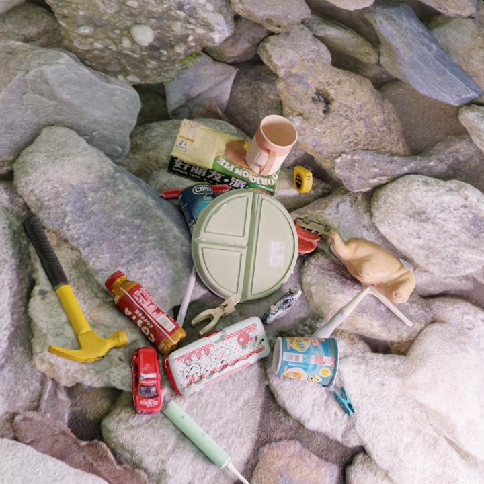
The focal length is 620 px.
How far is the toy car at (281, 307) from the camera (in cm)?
123.0
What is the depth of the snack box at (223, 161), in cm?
136.1
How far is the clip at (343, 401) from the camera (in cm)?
119.0
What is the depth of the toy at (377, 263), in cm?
131.3
